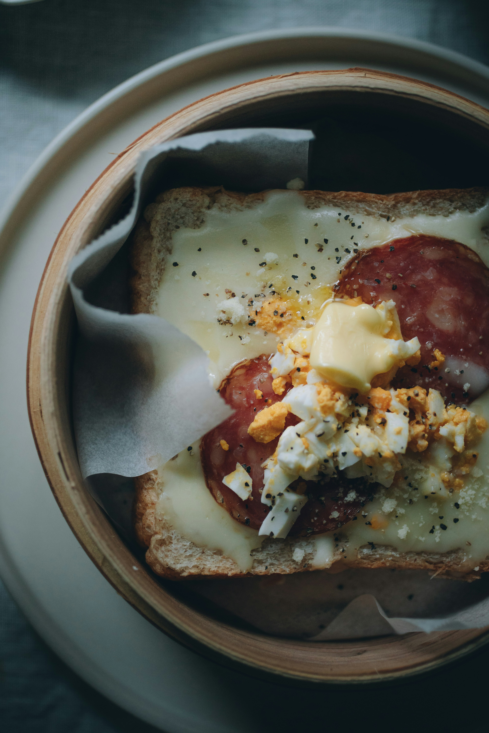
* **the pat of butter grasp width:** 3.1 centimeters.
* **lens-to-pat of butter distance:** 18.2 centimeters.
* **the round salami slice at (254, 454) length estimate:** 5.6 centimeters.
